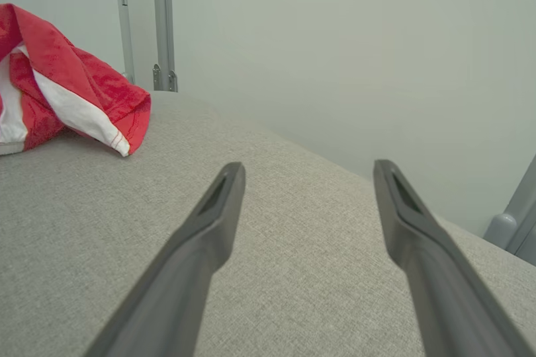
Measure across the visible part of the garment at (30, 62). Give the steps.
Physical span ≈ 12.8 cm
Edge pixels: (30, 12), (31, 148)
Span in the image = √((31 − 30)² + (148 − 12)²) = 136 px
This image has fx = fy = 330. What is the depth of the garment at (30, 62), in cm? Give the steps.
Depth = focal length × physical span / span in the image = 330 × 12.8 / 136 = 31.1 cm
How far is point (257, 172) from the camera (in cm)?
34.2
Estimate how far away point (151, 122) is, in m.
0.424
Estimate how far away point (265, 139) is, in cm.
42.0
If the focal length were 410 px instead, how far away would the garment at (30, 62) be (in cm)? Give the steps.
Depth = focal length × physical span / span in the image = 410 × 12.8 / 136 = 38.6 cm
